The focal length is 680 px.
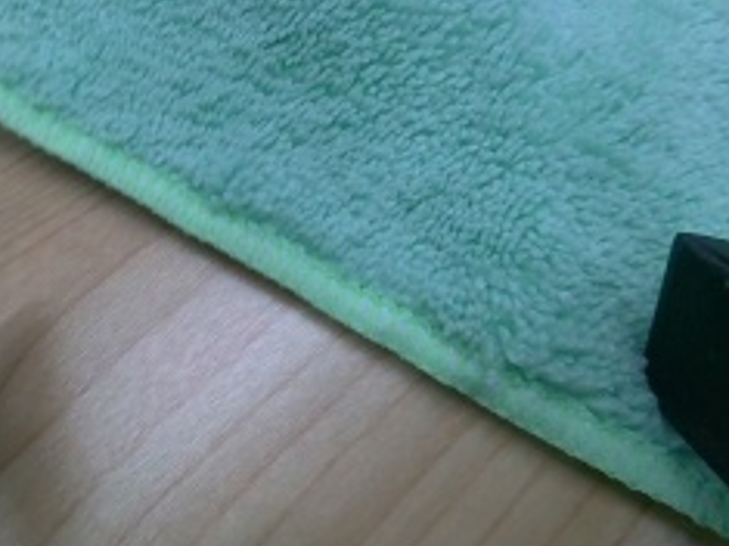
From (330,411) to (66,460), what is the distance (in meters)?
0.038

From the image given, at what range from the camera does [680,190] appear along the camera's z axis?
0.104m

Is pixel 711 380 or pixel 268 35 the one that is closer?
pixel 711 380

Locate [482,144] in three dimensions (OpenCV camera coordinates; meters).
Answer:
(0.017, -0.019, 0.101)

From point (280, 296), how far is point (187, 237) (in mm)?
18

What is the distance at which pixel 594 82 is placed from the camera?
4.26 inches

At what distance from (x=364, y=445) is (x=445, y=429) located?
12 mm

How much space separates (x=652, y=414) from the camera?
0.091 metres

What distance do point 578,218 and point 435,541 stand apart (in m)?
0.049

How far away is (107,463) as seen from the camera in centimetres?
9.0

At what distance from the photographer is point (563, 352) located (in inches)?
3.59

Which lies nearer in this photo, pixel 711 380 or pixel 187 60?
pixel 711 380

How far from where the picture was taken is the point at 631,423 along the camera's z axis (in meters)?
0.094

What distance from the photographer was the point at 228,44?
0.367ft

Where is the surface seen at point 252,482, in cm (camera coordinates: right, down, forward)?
(-1.6, 2.9, 9.2)

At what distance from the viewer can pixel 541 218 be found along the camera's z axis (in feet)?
0.322

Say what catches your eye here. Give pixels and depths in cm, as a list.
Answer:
- stitched hem (237, 246): 10.4 cm
